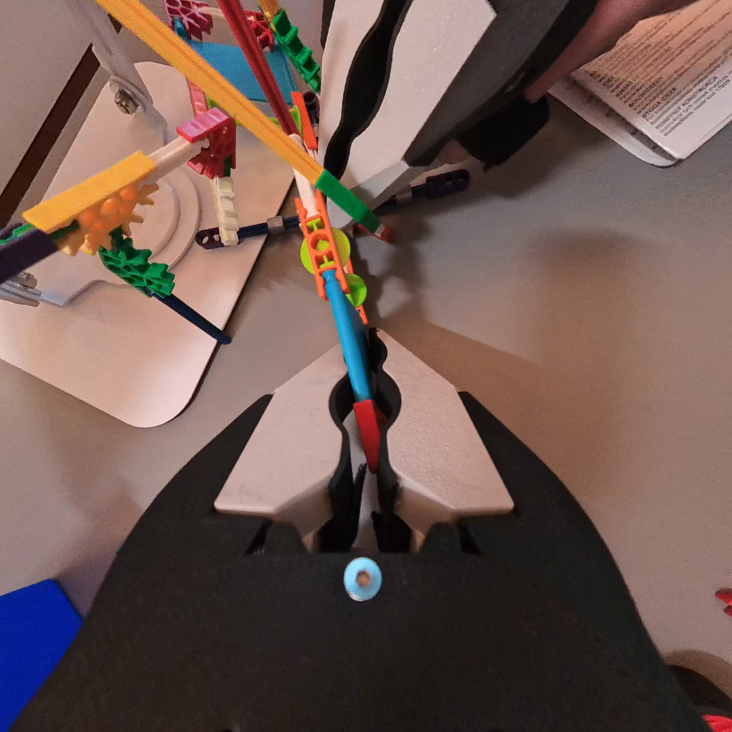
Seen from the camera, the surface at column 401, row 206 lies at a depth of 17.8 cm.
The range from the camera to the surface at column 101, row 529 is 17.3 cm.
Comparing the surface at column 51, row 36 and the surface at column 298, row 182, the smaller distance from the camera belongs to the surface at column 298, row 182.
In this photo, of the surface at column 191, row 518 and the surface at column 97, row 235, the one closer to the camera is the surface at column 191, row 518.
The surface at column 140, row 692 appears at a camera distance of 3.9 cm.
